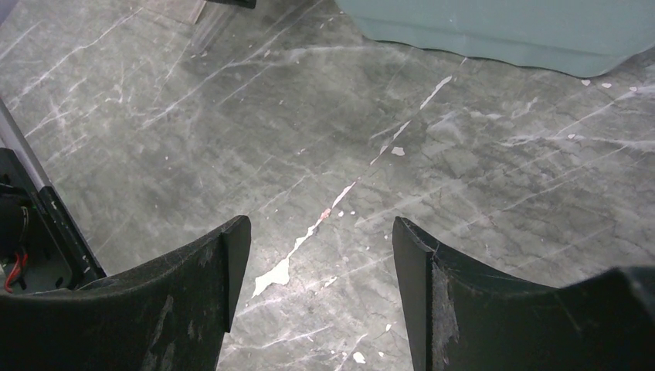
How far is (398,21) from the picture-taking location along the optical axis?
0.690 ft

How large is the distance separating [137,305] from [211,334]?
0.04 metres

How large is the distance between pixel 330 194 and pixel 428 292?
159mm

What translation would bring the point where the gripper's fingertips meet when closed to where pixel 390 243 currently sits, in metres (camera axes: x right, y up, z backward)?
(0.044, -0.021, -0.078)

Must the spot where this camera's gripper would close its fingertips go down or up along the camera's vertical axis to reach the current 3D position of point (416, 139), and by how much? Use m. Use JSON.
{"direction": "up", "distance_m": 0.050}

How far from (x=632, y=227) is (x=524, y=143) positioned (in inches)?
2.89

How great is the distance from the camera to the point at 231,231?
0.12m

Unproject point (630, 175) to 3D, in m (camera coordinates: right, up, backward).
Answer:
(0.171, 0.005, -0.190)

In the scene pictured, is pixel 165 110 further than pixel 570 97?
Yes

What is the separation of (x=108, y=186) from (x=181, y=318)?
0.30 m

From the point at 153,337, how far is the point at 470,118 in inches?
8.48

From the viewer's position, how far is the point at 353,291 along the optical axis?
230mm

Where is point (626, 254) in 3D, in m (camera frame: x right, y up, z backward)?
(0.163, -0.039, -0.185)

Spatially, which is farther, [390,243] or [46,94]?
[46,94]

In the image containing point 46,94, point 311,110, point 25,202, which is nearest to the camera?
point 311,110

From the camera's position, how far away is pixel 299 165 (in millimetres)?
259

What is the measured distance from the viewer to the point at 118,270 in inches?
11.85

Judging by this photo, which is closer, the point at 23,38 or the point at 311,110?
the point at 311,110

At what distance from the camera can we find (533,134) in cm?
21.0

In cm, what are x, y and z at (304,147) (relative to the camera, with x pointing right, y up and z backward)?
(-2.2, 2.8, -26.0)

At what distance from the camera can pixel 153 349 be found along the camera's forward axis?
0.07 m

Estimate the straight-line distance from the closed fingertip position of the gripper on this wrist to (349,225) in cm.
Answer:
9.2

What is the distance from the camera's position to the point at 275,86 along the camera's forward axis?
0.28m

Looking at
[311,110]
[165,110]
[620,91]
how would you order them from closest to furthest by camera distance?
[620,91] → [311,110] → [165,110]

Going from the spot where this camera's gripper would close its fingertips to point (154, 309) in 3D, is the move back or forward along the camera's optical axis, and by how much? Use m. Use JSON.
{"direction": "back", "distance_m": 0.079}

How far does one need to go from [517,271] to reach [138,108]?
1.151ft

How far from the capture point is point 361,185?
0.24 meters
